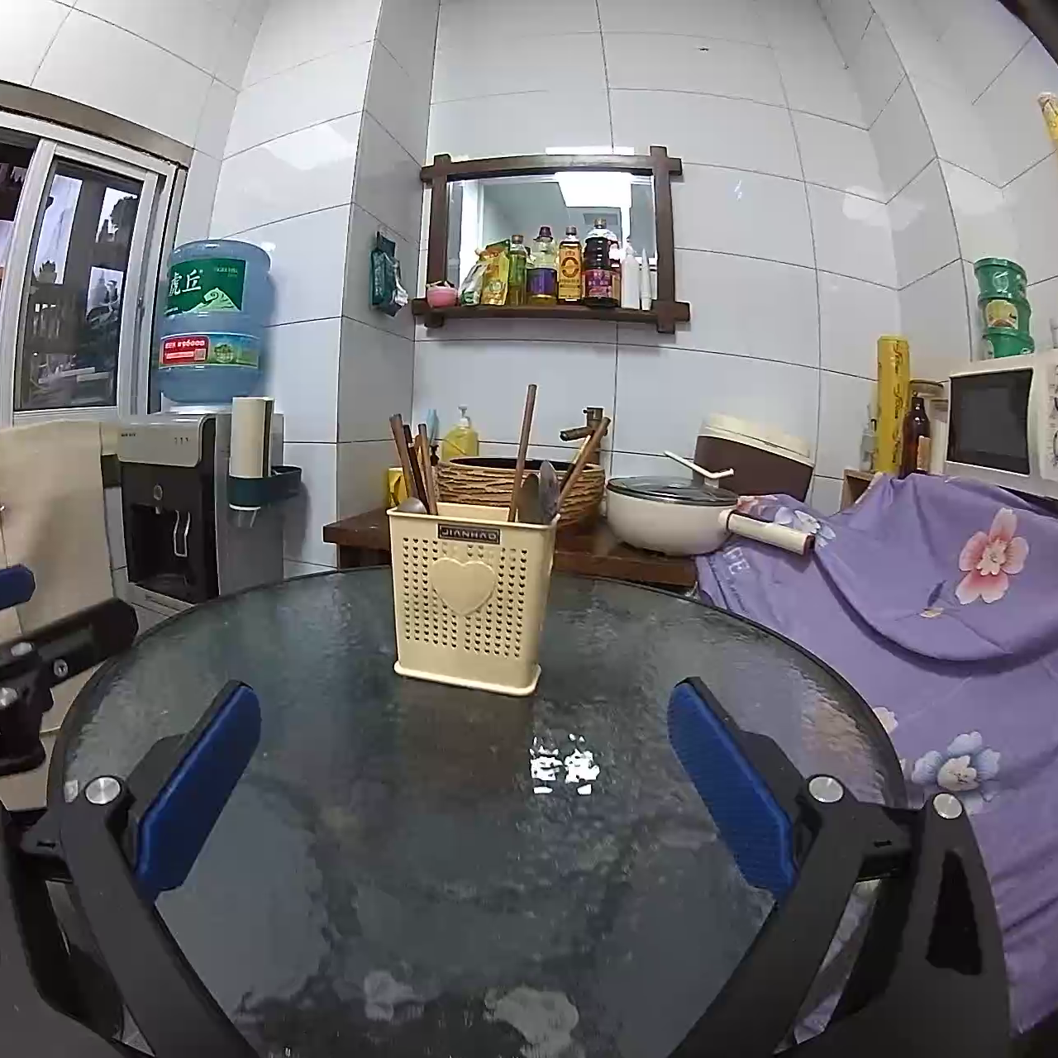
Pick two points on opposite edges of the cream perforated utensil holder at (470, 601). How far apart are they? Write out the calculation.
Physical size: about 13.4 cm
Opposite edges: (394, 587), (545, 605)
Size in pixels = sqrt((545 - 394)^2 + (605 - 587)^2) = 152 px
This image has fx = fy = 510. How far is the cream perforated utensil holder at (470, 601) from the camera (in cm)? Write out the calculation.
Distance from the camera = focal length * physical size / size in pixels = 510 * 13.4 / 152 = 45.0 cm
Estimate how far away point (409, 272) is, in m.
1.353
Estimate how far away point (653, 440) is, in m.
1.296
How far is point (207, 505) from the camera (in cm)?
96.5
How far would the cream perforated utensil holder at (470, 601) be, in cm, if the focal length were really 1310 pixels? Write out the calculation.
Distance from the camera = focal length * physical size / size in pixels = 1310 * 13.4 / 152 = 115.5 cm
